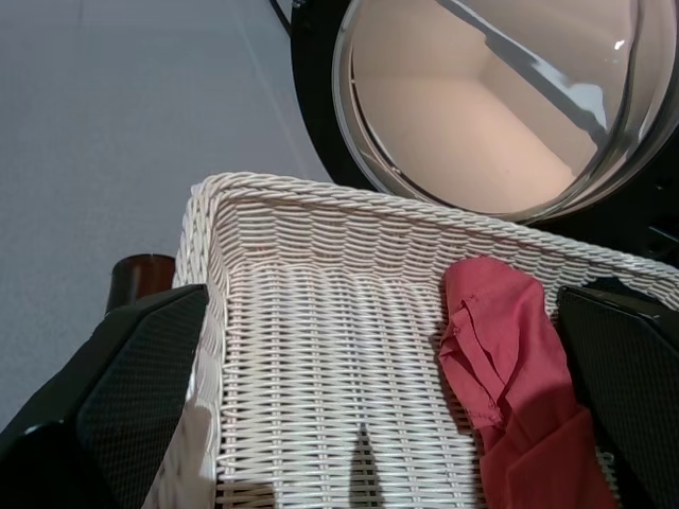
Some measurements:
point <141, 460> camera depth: 7.7 centimeters
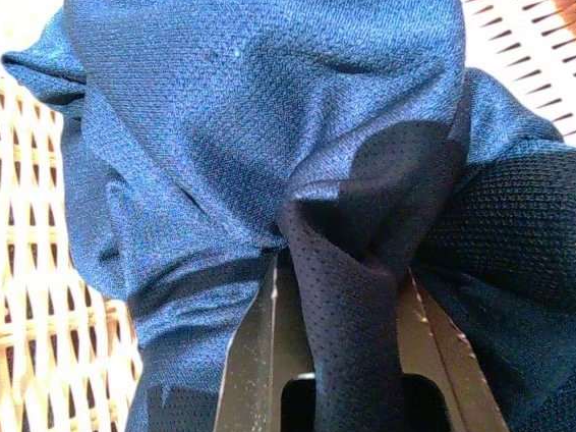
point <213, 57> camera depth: 8.6 centimeters
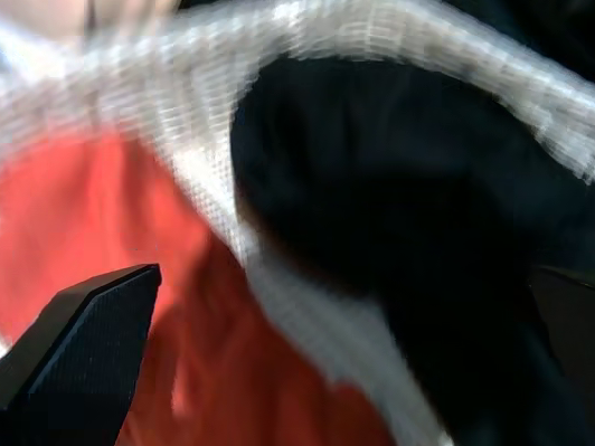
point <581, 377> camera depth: 8.7 centimeters
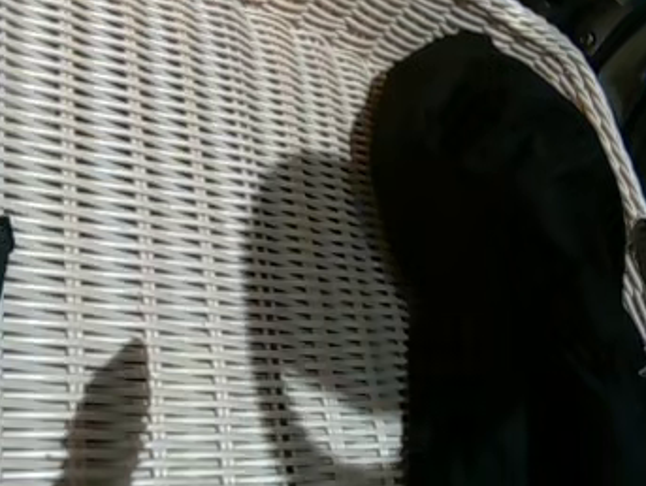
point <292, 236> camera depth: 30.5 centimeters
